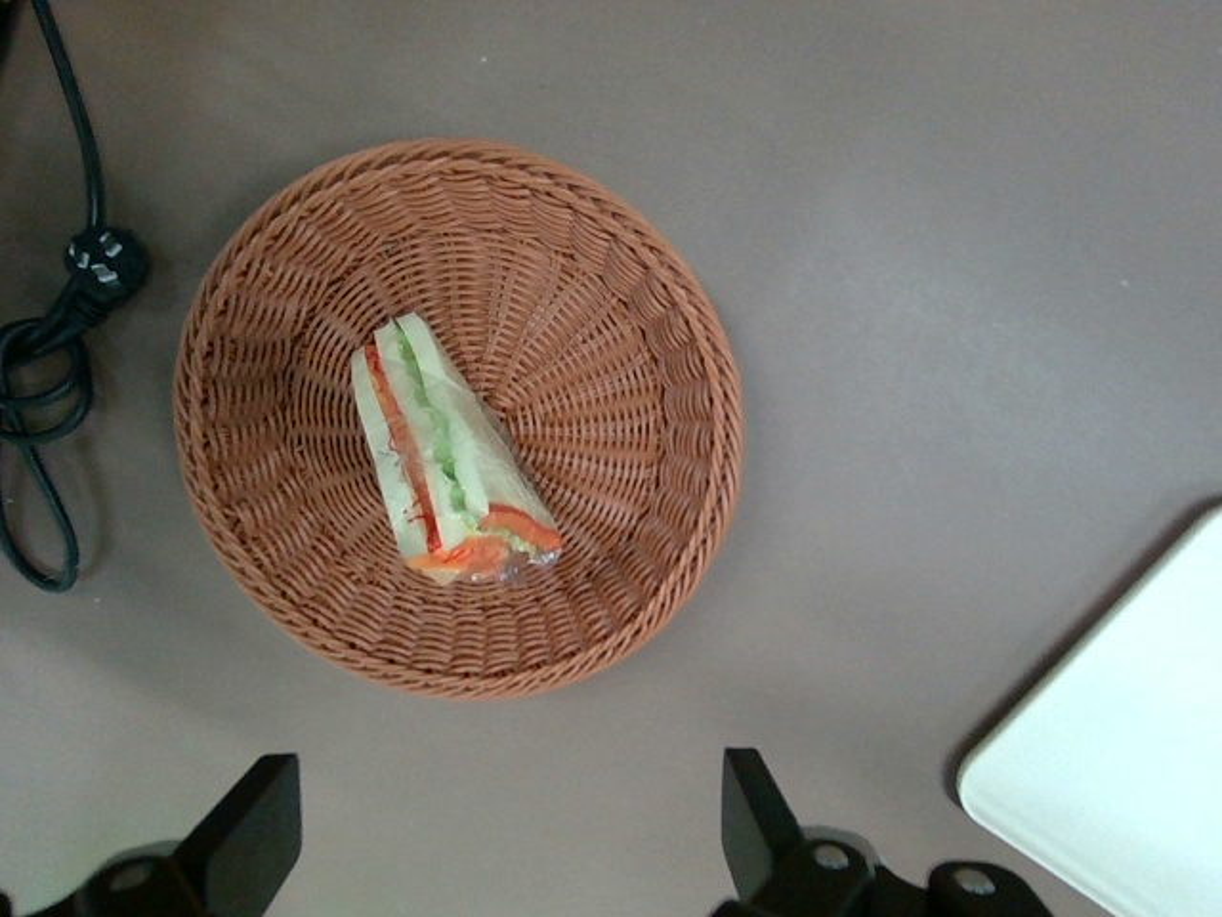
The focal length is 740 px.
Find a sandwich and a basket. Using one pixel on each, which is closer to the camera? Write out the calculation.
Sandwich: at (449, 459), depth ≈ 33.1 cm
Basket: at (652, 287), depth ≈ 36.9 cm
Compare the depths: 33.1 < 36.9
Closer: sandwich
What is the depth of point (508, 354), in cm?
40.5
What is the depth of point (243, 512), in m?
0.40
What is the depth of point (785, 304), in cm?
41.3
